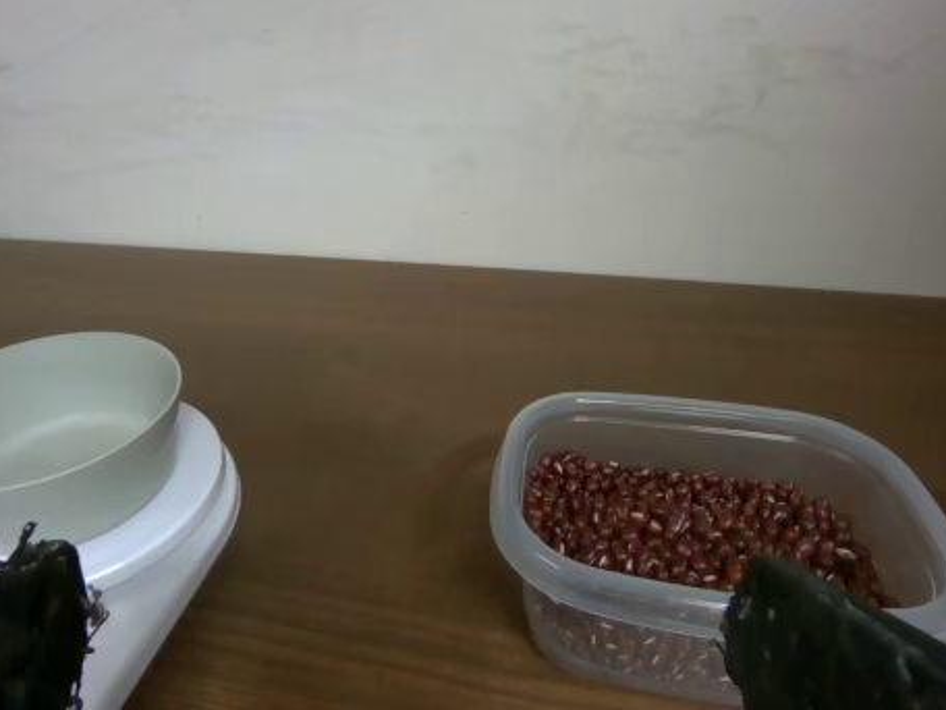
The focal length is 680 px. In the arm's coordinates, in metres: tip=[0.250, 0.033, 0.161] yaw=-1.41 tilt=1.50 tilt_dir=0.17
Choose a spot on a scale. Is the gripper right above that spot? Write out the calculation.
Scale: at (148, 561)
Spot straight below the gripper: below the picture
Gap right in the picture ≈ -0.116 m
Gap up in the picture ≈ 0.134 m
Picture right, in the arm's axes = (cos(yaw), sin(yaw)) = (cos(-1.41), sin(-1.41)) = (0.160, -0.987)
Picture up, in the arm's axes = (-sin(yaw), cos(yaw)) = (0.987, 0.160)
Move = gap right × picture right + gap up × picture up = -0.116 × (0.160, -0.987) + 0.134 × (0.987, 0.160) = (0.114, 0.136) m
New position = tip + move = (0.250, 0.033) + (0.114, 0.136) = (0.364, 0.169) m
Distance to move = √(0.114² + 0.136²) = 0.177 m
Lined up (within 0.02 m)? 0.177 ≥ 0.02, so no
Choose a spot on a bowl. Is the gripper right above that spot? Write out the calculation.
Bowl: at (23, 439)
Spot straight below the gripper: below the picture
Gap right in the picture ≈ -0.201 m
Gap up in the picture ≈ 0.201 m
Picture right, in the arm's axes = (cos(yaw), sin(yaw)) = (cos(-1.41), sin(-1.41)) = (0.160, -0.987)
Picture up, in the arm's axes = (-sin(yaw), cos(yaw)) = (0.987, 0.160)
Move = gap right × picture right + gap up × picture up = -0.201 × (0.160, -0.987) + 0.201 × (0.987, 0.160) = (0.166, 0.231) m
New position = tip + move = (0.250, 0.033) + (0.166, 0.231) = (0.416, 0.264) m
Distance to move = √(0.166² + 0.231²) = 0.284 m
Lined up (within 0.02 m)? 0.284 ≥ 0.02, so no
